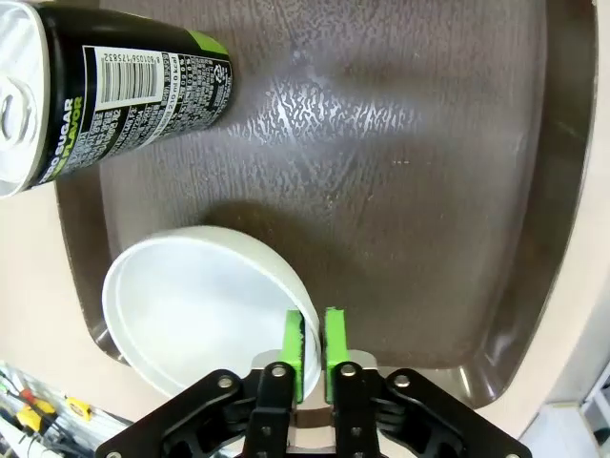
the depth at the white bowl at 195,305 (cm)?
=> 17.8
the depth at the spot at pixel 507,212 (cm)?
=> 16.4
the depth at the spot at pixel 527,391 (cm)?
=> 21.6
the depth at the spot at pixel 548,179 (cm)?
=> 14.8
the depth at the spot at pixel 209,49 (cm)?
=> 12.3
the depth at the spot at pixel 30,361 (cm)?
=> 28.8
